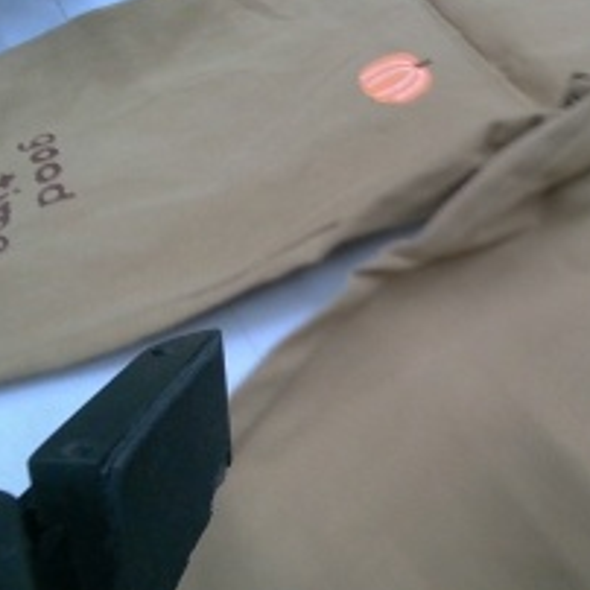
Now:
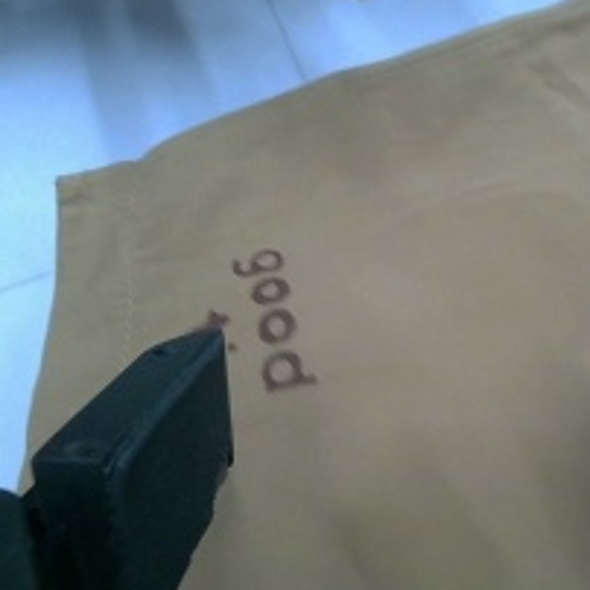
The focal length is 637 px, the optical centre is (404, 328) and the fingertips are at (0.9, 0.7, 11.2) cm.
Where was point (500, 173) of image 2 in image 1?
[209, 63]
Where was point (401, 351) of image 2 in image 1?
[135, 171]
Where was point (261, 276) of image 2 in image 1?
[38, 148]
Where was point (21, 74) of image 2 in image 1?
out of view
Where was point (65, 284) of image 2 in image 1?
out of view
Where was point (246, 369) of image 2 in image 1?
[27, 200]
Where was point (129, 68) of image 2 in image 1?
out of view
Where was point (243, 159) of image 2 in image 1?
[22, 77]
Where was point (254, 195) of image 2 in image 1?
[32, 100]
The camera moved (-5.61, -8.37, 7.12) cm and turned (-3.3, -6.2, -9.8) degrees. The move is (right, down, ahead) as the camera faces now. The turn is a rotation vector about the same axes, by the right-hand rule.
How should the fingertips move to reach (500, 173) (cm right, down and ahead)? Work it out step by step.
Match in image 1: (209, 63)
Lens distortion: small
With the camera's turn undone = (209, 63) rotated by (3.3, 6.2, 9.8) degrees = (328, 2)
Disparity in x = 328 - 500 = -172 px
Pixels from centre = 328 - 404 = -76 px
Depth = (focal length × move right - pixels from centre × move ahead) / disparity = (637 × (-5.61) - (-76) × 7.12) / (-172) = (-3573.57 - (-541.12)) / (-172) = -3032.45 / (-172) = 17.6 cm
Right of the camera = (x - centre x) × depth / focal length = (500 - 404) × 17.6 / 637 = 2.7 cm
Down from the camera = (y - centre y) × depth / focal length = (173 - 328) × 17.6 / 637 = -4.3 cm
Offset = (right, down, depth) - fingertips = (2.7, -4.3, 17.6) - (0.9, 0.7, 11.2) = (1.8, -5.0, 6.4) cm
Between the fingers? no
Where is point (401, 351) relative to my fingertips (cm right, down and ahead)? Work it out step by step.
Match in image 1: (135, 171)
Lens distortion: small
With the camera's turn undone = (135, 171) rotated by (3.3, 6.2, 9.8) degrees = (241, 101)
Disparity in y = 101 - 351 = -250 px
Pixels from centre = 101 - 328 = -227 px
Depth = (focal length × move down - pixels from centre × move ahead) / disparity = (637 × (-8.37) - (-227) × 7.12) / (-250) = (-5331.69 - (-1616.24)) / (-250) = -3715.45 / (-250) = 14.9 cm
Right of the camera = (x - centre x) × depth / focal length = (401 - 404) × 14.9 / 637 = -0.1 cm
Down from the camera = (y - centre y) × depth / focal length = (351 - 328) × 14.9 / 637 = 0.5 cm
Offset = (right, down, depth) - fingertips = (-0.1, 0.5, 14.9) - (0.9, 0.7, 11.2) = (-1.0, -0.2, 3.7) cm
Between the fingers? no
